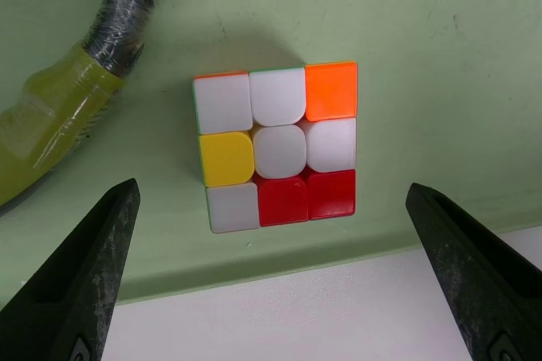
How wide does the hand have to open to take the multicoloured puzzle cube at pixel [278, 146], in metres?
0.054 m.
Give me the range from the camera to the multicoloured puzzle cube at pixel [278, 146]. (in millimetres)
123 mm.
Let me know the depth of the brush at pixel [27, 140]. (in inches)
5.4 in.
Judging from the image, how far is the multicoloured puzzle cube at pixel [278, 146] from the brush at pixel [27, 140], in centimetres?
9.6 cm.
